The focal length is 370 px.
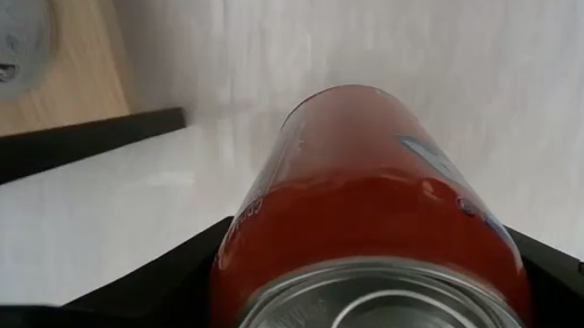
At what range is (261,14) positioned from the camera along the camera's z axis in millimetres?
176

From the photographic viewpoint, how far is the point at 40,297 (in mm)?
222

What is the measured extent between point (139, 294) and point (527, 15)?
18.8 cm

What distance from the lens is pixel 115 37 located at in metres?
0.146

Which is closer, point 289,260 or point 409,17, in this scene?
point 289,260

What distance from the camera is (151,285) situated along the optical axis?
0.066m

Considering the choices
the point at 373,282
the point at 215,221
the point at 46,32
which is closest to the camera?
the point at 373,282

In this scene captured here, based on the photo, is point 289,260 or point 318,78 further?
point 318,78

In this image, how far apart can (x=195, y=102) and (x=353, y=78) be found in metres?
0.079

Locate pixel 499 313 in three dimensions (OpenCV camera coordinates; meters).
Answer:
(0.034, 0.025, 0.059)

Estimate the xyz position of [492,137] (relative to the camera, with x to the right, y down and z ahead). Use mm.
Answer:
(98, -13, 175)

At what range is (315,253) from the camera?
6.0 centimetres

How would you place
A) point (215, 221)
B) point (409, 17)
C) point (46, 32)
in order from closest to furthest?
point (46, 32) < point (409, 17) < point (215, 221)

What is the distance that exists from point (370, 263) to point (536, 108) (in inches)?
6.22

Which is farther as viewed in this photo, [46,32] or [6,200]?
[6,200]

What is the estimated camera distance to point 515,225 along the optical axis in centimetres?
18.2

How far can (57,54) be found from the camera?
0.455 ft

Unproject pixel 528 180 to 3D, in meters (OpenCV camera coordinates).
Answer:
(0.117, 0.008, 0.177)

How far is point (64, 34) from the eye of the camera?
138 millimetres

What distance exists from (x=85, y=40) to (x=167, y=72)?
48mm

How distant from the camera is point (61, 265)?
0.216 meters

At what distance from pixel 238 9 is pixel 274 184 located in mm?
131

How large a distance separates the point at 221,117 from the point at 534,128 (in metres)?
0.153
